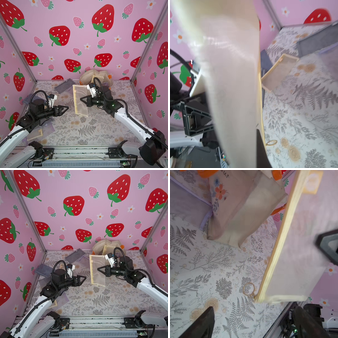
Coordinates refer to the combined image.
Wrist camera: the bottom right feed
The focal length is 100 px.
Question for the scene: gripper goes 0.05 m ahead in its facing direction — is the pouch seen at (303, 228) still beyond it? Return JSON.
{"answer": true}
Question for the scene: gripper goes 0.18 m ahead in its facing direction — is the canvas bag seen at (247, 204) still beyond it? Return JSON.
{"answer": true}
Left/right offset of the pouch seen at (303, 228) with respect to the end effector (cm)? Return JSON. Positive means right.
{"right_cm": 6.3}
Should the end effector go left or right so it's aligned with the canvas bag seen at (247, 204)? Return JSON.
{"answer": "left"}
